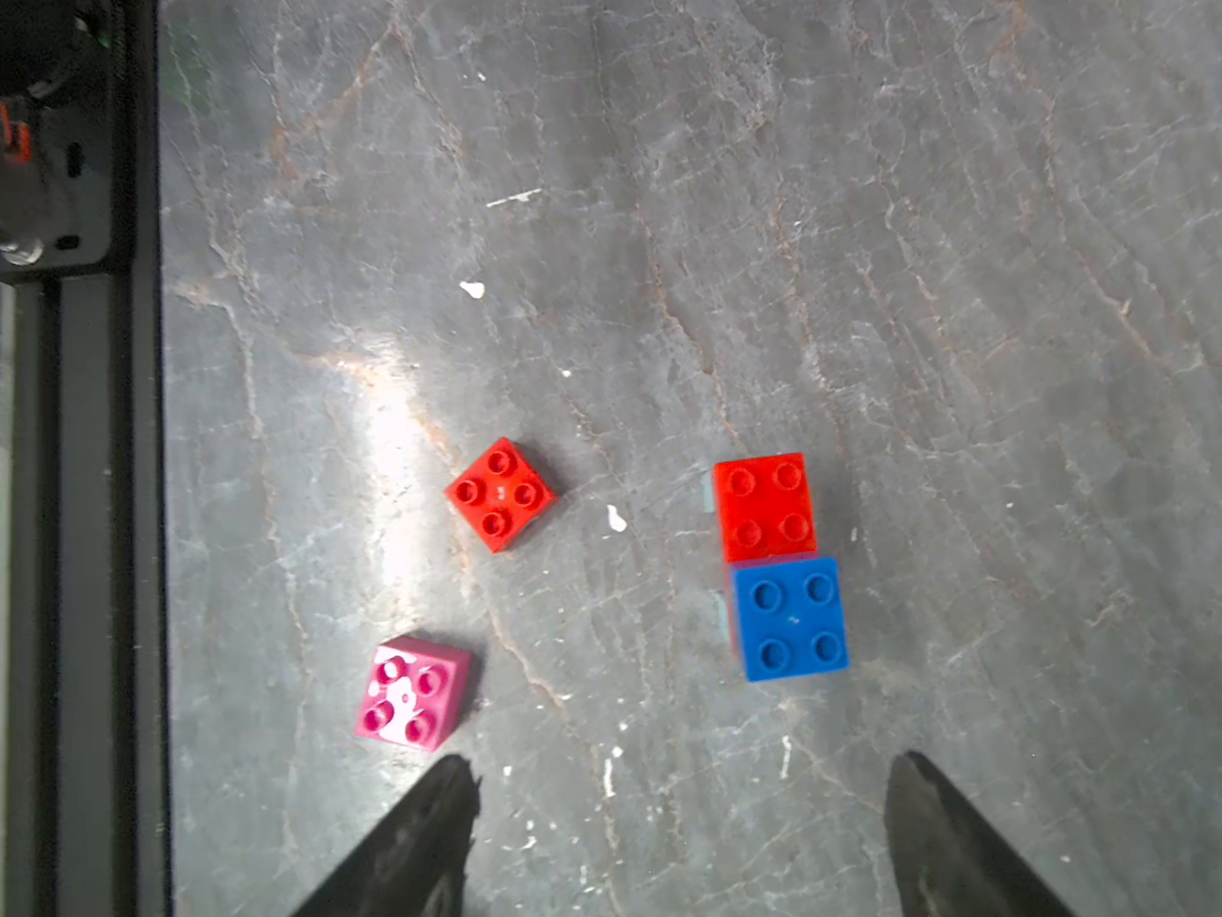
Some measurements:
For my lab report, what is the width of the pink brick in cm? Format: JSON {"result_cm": 3.4}
